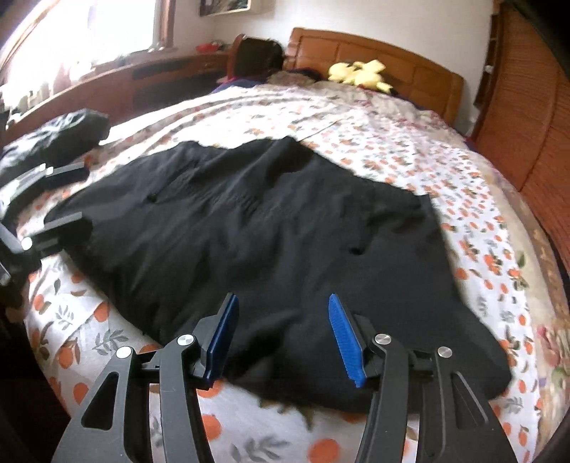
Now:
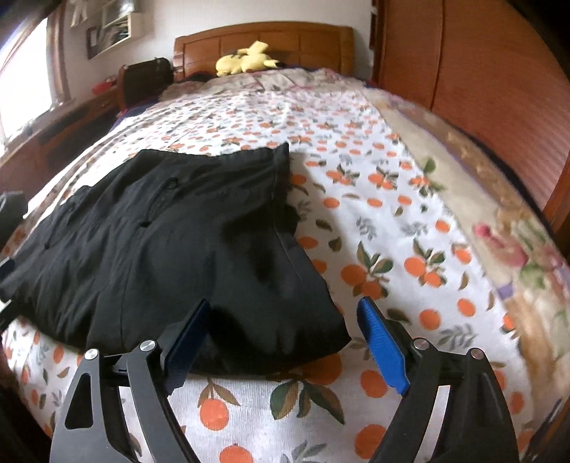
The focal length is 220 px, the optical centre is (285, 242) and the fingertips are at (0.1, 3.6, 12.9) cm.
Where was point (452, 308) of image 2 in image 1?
[516, 384]
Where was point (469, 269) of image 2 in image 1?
[529, 359]
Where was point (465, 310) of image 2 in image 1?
[521, 387]
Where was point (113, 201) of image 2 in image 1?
[266, 182]
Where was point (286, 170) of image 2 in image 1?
[436, 228]
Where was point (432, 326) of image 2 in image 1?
[504, 393]
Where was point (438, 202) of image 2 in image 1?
[523, 298]
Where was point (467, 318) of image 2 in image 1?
[521, 393]
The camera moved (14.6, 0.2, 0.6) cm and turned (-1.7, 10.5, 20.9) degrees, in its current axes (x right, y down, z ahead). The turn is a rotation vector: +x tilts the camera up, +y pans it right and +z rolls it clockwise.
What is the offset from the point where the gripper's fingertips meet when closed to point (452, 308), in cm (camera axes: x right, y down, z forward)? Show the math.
Match in image 1: (516, 384)
Lens distortion: too large to triangulate
Depth by eye ≈ 14.7 cm
Right of the camera ≈ 14.9 cm
Down from the camera ≈ 5.9 cm
From the fingertips = (right, down, depth) - fingertips = (14.9, 5.9, 14.7) - (0.1, 3.6, 12.9) = (14.8, 2.3, 1.8) cm
Would closing now pinch that exact spot? no
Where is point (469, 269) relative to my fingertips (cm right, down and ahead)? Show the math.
Match in image 1: (529, 359)
Lens distortion: too large to triangulate
Depth by eye ≈ 16.9 cm
Right of the camera ≈ 19.2 cm
Down from the camera ≈ 2.8 cm
From the fingertips = (right, down, depth) - fingertips = (19.2, 2.8, 16.9) - (0.1, 3.6, 12.9) = (19.1, -0.8, 4.0) cm
Would closing now pinch that exact spot? no
